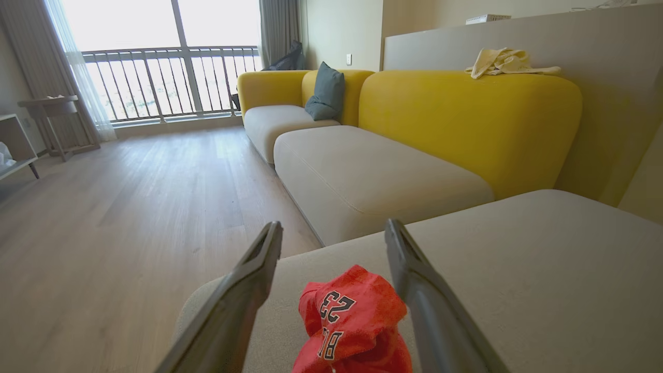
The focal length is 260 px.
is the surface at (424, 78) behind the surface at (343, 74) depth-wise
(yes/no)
no
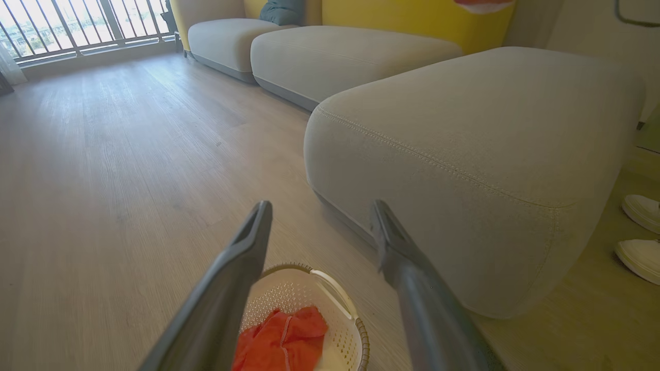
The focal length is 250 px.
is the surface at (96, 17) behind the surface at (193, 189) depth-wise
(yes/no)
yes
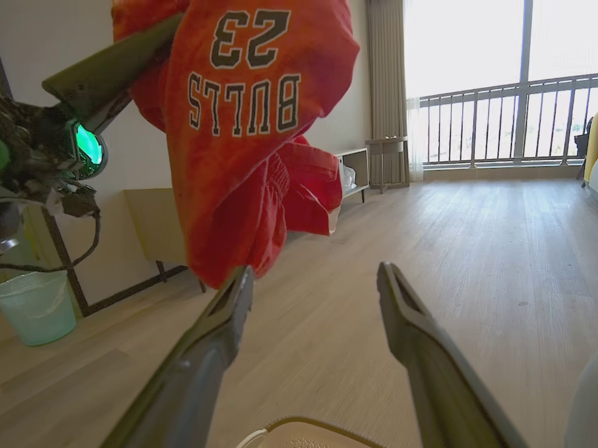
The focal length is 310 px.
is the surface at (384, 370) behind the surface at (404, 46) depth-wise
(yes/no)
no
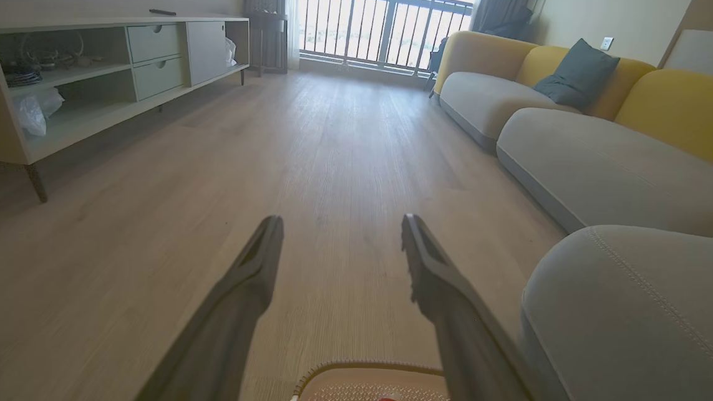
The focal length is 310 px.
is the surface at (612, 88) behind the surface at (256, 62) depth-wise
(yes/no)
no
